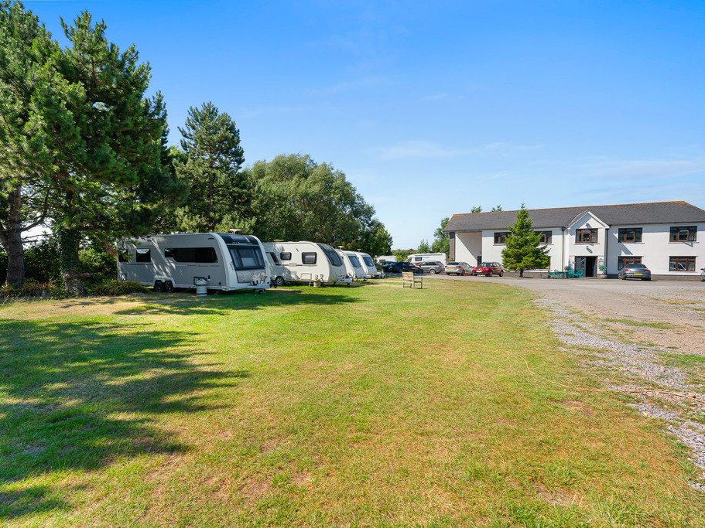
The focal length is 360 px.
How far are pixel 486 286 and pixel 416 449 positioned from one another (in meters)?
22.9

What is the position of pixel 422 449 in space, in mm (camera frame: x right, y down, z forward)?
(658, 1737, 3424)

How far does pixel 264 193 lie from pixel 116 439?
1105 inches

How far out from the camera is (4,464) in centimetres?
301

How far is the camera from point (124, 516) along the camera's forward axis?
8.12 feet

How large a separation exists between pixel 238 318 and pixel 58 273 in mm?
13212

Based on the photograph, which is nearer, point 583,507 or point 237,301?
point 583,507

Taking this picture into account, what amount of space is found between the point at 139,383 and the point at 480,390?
4.68 metres

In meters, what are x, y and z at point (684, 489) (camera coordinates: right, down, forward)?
(2.58, 1.76, 2.89)

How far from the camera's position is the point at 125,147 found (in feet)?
42.3

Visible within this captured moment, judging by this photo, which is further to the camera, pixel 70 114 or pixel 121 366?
pixel 70 114

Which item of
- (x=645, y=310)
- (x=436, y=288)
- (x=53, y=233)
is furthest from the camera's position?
(x=436, y=288)

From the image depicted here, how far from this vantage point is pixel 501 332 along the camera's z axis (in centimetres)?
893

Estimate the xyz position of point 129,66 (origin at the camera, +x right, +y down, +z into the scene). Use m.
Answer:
(-8.17, -7.26, 13.20)

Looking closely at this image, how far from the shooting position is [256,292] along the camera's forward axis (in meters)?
17.3

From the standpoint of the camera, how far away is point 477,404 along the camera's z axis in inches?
177

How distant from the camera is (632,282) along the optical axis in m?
30.6

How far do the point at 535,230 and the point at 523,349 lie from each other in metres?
41.3

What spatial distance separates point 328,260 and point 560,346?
14.7 metres

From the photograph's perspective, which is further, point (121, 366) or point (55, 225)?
point (55, 225)

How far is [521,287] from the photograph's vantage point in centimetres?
2395

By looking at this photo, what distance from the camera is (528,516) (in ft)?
8.47

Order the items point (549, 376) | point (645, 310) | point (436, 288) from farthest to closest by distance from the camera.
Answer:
point (436, 288)
point (645, 310)
point (549, 376)
